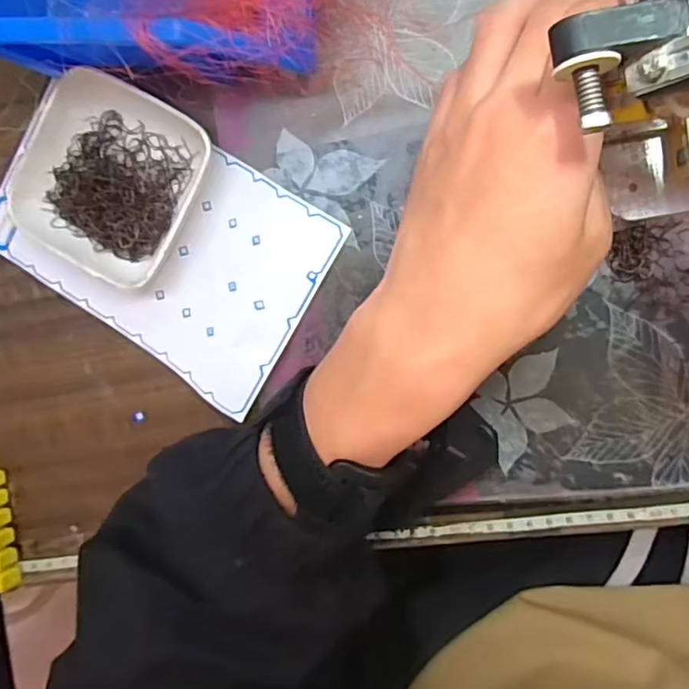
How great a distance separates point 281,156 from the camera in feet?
1.037

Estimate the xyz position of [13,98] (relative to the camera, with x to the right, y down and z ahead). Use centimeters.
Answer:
(-19.2, -14.7, 36.2)

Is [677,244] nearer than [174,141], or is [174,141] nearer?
[677,244]

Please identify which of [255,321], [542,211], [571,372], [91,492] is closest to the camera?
[542,211]

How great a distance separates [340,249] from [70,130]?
0.548 feet

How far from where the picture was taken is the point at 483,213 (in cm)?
18.9

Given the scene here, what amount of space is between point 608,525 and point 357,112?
24.5 cm

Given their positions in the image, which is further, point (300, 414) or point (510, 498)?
point (510, 498)

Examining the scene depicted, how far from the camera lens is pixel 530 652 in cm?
36.6

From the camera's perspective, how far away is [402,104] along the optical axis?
29.4 centimetres

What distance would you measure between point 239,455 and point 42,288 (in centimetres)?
19.2

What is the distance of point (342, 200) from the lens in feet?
1.016

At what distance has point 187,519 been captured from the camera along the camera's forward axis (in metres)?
0.273

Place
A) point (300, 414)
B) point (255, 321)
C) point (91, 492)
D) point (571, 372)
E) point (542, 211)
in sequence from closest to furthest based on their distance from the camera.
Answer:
point (542, 211) → point (300, 414) → point (571, 372) → point (255, 321) → point (91, 492)

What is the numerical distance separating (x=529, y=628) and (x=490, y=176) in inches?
11.82

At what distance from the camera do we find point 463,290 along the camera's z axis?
0.195 m

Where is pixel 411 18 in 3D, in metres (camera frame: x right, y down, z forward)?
(0.034, -0.168, 0.284)

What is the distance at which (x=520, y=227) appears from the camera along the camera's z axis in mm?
184

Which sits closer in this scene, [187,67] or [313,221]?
[187,67]

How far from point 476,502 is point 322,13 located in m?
0.267

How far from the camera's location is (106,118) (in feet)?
1.120

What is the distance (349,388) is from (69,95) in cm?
23.9

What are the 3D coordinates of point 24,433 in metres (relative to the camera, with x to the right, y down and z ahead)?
(-0.187, 0.049, 0.401)
